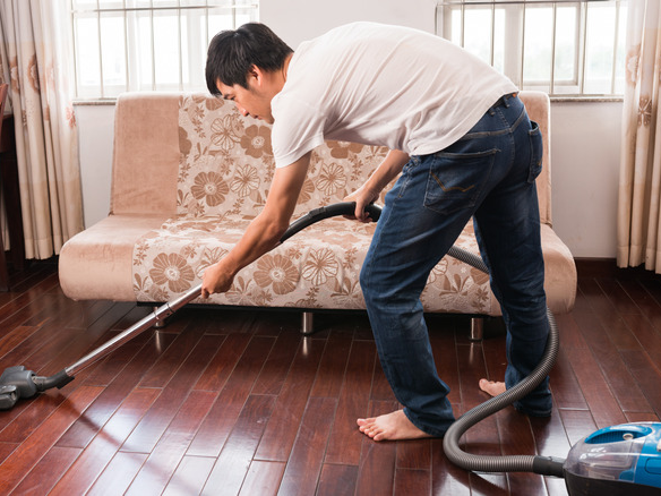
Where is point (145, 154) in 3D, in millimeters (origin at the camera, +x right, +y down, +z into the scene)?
(-741, -374, 3226)

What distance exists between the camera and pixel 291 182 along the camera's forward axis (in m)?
1.66

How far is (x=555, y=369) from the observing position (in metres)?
2.54

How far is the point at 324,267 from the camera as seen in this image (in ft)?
8.77

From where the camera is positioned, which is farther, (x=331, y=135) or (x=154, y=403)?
(x=154, y=403)

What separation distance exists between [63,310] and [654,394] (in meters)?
2.09

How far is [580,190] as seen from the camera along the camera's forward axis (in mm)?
3512

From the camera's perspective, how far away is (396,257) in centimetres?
180

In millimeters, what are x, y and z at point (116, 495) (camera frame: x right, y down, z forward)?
(-481, 555, 1805)

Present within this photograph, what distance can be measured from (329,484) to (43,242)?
85.8 inches

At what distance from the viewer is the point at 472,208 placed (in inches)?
70.6

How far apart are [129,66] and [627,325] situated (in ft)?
7.66

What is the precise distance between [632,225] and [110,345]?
2.19 m

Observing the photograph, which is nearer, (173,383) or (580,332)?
(173,383)

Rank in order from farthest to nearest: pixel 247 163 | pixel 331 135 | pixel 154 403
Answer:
pixel 247 163 → pixel 154 403 → pixel 331 135

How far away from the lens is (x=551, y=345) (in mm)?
2084

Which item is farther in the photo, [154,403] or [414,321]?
[154,403]

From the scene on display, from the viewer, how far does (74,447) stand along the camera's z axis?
6.61 feet

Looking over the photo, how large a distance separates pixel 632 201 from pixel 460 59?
1.90 metres

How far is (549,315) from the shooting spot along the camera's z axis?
2.17 m

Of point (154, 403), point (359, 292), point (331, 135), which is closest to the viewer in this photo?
point (331, 135)

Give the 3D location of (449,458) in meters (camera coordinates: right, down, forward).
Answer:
(0.28, 0.49, 1.91)

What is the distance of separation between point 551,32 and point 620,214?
0.81 metres
